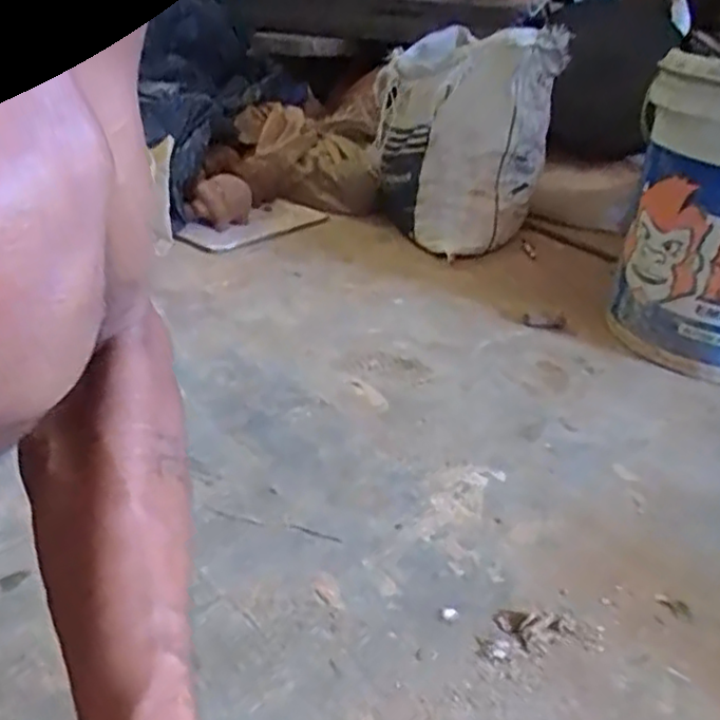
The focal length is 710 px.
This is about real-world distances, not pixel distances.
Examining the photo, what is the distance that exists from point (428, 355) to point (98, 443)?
603mm

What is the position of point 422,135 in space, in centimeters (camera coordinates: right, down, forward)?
(10.8, -38.7, 121.9)

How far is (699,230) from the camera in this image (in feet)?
2.884

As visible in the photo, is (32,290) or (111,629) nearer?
(32,290)

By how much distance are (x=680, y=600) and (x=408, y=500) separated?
236 mm

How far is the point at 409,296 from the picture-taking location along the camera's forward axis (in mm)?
1058

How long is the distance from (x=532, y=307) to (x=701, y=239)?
0.236m

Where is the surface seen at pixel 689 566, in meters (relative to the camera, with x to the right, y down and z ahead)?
(0.282, 0.177, 0.605)

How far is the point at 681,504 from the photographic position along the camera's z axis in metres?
0.681

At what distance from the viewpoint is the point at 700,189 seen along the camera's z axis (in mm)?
873

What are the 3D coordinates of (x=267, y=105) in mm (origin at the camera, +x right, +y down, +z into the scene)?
(-185, -512, 1419)

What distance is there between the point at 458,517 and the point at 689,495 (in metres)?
0.246

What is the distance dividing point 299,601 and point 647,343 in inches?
24.83

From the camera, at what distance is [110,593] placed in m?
0.288

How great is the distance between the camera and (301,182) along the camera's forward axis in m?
1.348

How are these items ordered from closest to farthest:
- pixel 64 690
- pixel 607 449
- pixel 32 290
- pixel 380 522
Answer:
pixel 32 290
pixel 64 690
pixel 380 522
pixel 607 449

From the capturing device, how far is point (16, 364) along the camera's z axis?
7.43 inches

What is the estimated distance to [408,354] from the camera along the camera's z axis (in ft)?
2.907

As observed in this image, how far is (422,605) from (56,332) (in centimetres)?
41.7

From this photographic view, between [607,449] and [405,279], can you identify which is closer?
[607,449]

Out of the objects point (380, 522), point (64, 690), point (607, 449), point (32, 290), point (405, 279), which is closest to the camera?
point (32, 290)

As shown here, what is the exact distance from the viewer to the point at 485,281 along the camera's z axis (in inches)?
44.09

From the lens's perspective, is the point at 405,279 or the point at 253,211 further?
the point at 253,211
